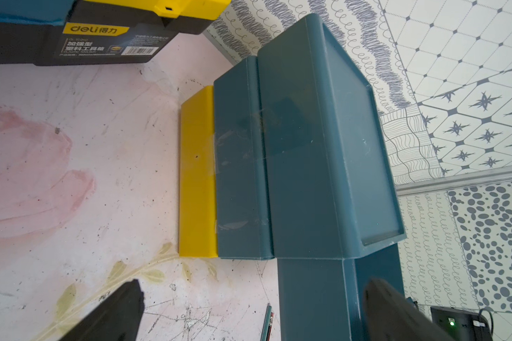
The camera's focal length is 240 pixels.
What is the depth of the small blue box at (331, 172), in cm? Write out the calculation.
Physical size: about 19.6 cm
Edges: (316, 14), (340, 258)
Size in the image = sqrt((340 - 316)^2 + (258 - 14)^2) = 245 px
Depth = focal length * physical size / size in the image = 240 * 19.6 / 245 = 19.2 cm
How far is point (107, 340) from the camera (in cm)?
7.5
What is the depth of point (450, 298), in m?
0.665
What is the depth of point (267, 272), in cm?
42.4
